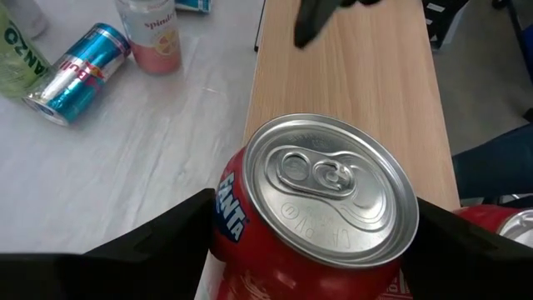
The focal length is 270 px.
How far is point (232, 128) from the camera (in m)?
0.39
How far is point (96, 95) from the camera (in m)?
0.36
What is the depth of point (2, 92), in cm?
31.5
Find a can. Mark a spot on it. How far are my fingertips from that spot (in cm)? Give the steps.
Where the fingertips would meet: pixel (294, 199), depth ≈ 11.0 cm
Can: pixel (321, 212), depth ≈ 7.6 cm
Ahead = object depth − fingertip depth = 7.6 − 11.0 = -3.4 cm
Right of the fingertips ≈ 0.5 cm
Down from the fingertips ≈ -0.2 cm
Total distance = √(ahead² + right² + down²) = √((-3.4)² + 0.5² + (-0.2)²) = 3.4 cm
